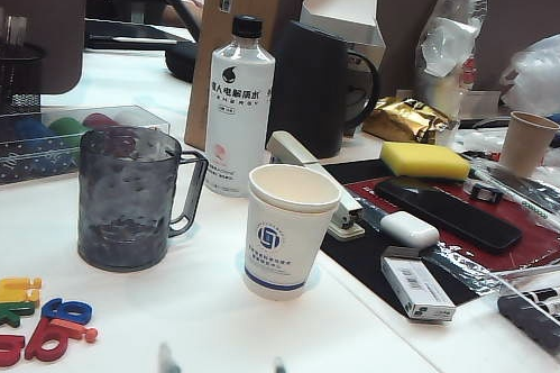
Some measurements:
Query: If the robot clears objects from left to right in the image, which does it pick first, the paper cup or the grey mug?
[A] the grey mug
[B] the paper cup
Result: [A]
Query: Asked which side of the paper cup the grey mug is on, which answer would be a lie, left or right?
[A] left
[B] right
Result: [B]
